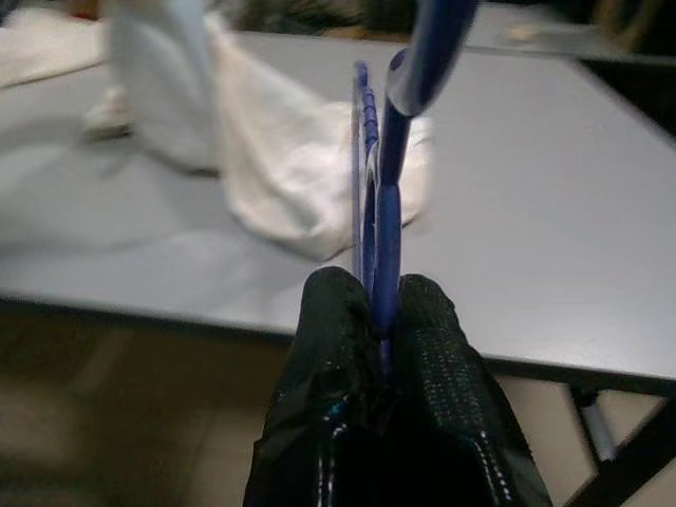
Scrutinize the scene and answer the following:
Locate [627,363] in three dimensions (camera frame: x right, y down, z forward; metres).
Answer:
(0.154, 0.060, 0.227)

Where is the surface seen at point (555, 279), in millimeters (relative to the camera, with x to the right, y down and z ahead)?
(140, 18, 276)

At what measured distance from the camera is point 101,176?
1.114 ft

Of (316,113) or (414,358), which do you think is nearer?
(414,358)

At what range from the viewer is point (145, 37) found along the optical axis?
303 millimetres

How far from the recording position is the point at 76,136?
390 millimetres

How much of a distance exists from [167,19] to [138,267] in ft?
0.56

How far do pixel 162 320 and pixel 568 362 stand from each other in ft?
0.73

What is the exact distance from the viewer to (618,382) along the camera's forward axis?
0.23 meters

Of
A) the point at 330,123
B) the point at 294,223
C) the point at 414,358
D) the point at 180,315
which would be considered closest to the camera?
the point at 414,358

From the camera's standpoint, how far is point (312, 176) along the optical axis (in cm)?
31.9

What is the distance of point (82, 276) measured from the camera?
0.837ft

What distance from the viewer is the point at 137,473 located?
84.6cm

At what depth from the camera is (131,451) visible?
2.878 ft

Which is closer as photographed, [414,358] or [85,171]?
[414,358]

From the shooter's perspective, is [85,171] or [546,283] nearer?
[546,283]

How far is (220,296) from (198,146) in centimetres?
15.1

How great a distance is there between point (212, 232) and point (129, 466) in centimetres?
79.9

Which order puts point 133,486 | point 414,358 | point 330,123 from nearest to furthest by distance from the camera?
point 414,358
point 330,123
point 133,486

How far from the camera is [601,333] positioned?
24.2 centimetres

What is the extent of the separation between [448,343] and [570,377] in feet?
0.66

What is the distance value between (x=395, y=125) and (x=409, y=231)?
24.0cm

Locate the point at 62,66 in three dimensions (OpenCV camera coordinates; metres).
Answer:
(-0.355, -0.238, 0.536)
